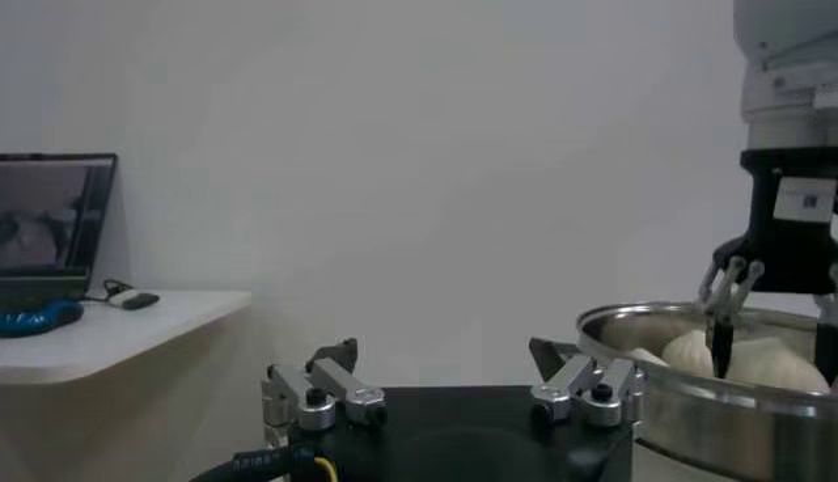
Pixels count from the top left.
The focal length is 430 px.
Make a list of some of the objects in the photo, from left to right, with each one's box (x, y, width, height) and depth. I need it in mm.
black laptop: [0, 153, 118, 159]; 711 mm
silver metal pot: [577, 303, 261, 179]; 303 mm
white steamed bun: [663, 330, 51, 47]; 436 mm
white steamed bun: [725, 338, 105, 55]; 352 mm

